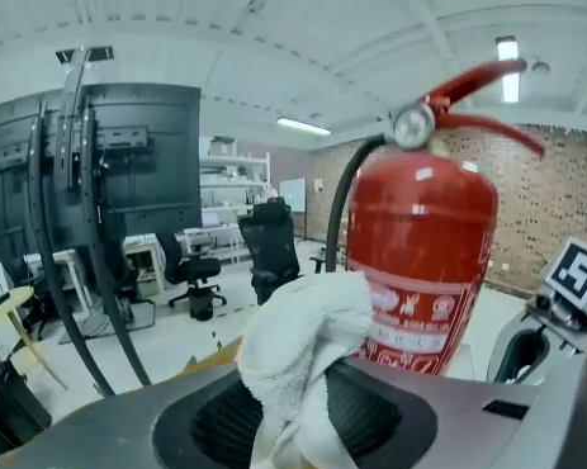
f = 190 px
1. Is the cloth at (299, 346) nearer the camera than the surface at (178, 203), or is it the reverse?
The closer one is the cloth at (299, 346).
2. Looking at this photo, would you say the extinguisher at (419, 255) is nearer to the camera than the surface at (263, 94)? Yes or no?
yes
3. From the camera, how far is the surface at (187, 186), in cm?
Maybe 79.7 cm.
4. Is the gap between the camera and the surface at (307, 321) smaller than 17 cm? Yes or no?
yes
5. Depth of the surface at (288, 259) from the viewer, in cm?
Roughly 168.4 cm.
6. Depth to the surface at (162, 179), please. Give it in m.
That's 0.724 m.
